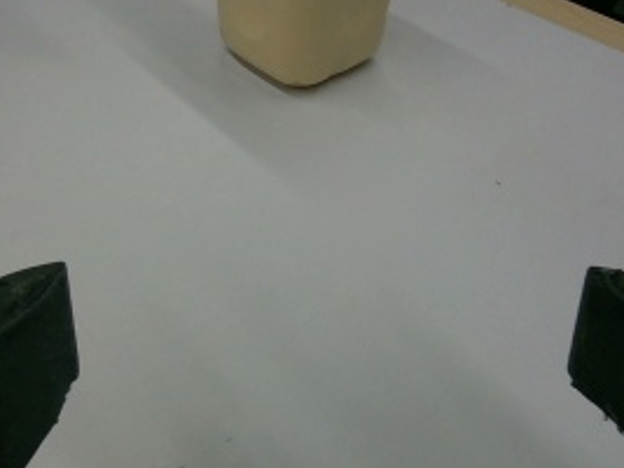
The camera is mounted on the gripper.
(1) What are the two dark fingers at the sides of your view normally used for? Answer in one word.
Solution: Gripping
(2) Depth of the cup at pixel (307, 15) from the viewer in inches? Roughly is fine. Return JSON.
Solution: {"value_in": 10}
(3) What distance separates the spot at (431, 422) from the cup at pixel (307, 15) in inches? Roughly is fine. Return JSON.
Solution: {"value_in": 8}
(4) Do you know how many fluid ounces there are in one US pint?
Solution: 16 fluid ounces
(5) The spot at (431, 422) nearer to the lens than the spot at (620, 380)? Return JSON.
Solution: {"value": false}
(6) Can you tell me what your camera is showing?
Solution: A plain pale surface with the bottom of a beige, rounded-corner object at the top and two dark gripper fingers at the left and right edges.
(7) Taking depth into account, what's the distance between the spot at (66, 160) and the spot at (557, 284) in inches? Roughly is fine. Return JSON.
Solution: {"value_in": 9}
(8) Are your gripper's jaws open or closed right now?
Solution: Wide open
